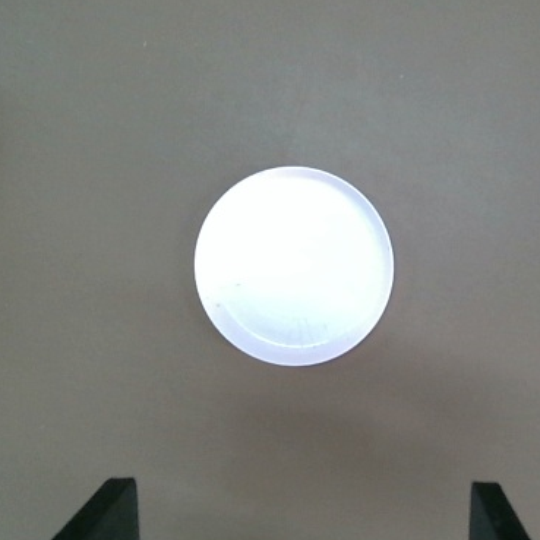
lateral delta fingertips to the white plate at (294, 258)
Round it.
About 3 centimetres to the left.
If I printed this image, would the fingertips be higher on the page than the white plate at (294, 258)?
No.
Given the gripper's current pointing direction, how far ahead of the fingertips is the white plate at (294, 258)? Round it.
Something like 38 centimetres.
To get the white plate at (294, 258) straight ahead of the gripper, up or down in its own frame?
It's up in the gripper's frame.
